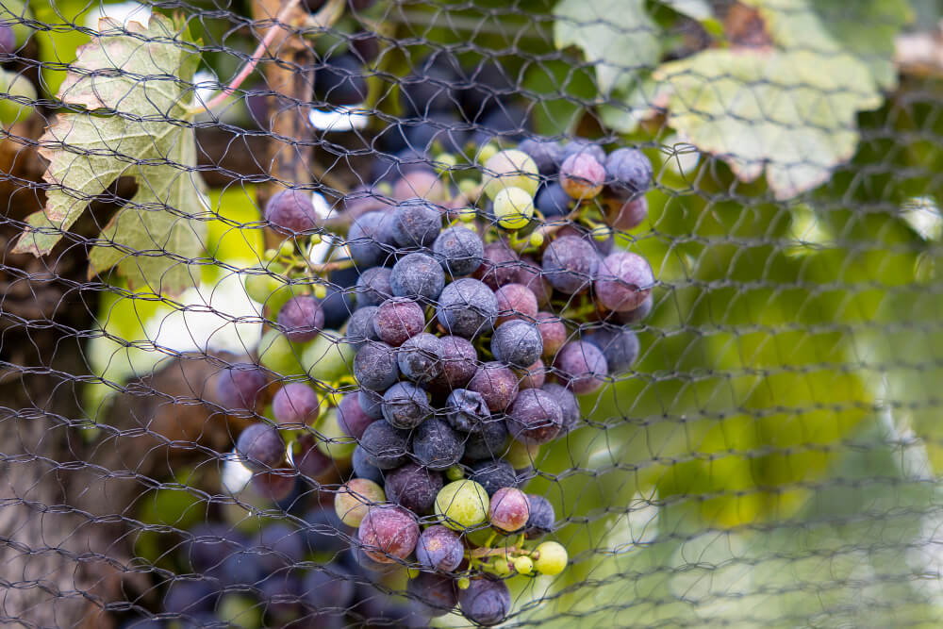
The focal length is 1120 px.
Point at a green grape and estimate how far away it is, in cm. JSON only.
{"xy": [510, 173], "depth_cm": 28.5}
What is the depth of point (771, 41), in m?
0.375
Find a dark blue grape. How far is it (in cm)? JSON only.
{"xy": [467, 307], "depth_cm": 25.9}
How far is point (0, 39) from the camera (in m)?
0.281
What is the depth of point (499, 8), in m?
0.378
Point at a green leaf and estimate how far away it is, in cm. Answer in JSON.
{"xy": [127, 150], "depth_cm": 28.0}
